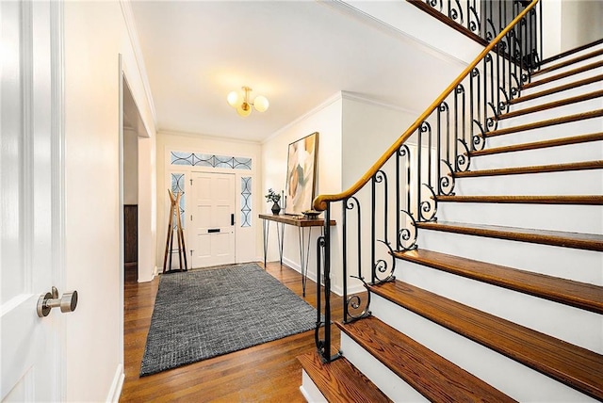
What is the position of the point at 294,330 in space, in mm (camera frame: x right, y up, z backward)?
(-67, -1223, -2361)

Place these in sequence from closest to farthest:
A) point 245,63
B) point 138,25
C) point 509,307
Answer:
point 509,307, point 138,25, point 245,63

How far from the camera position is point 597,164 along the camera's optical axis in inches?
55.7

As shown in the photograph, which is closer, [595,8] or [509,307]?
[509,307]

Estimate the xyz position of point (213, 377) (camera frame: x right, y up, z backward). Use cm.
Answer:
(-62, -124, -176)

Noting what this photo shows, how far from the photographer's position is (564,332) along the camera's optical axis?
1085 millimetres

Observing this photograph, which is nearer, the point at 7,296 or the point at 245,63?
the point at 7,296

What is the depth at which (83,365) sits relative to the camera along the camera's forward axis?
1.07 metres

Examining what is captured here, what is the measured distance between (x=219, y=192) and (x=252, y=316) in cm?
296

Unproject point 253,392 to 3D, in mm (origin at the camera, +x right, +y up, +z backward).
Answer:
(-311, -1245, -1621)

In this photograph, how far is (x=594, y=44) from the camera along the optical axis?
8.39 feet

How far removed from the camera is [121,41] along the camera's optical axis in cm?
169

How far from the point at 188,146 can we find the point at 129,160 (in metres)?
1.03

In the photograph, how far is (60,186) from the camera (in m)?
0.83

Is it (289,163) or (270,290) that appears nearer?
(270,290)

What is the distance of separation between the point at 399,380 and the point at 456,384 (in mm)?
253

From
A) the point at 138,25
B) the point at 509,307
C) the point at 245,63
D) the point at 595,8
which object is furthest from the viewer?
the point at 595,8

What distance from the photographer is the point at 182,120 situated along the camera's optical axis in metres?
4.10

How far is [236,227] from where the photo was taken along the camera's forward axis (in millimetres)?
5152

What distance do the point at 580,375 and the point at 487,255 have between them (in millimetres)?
786

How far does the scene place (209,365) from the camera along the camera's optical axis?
188 cm

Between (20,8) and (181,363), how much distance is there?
2129 millimetres

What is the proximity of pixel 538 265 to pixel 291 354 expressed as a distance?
1769 millimetres
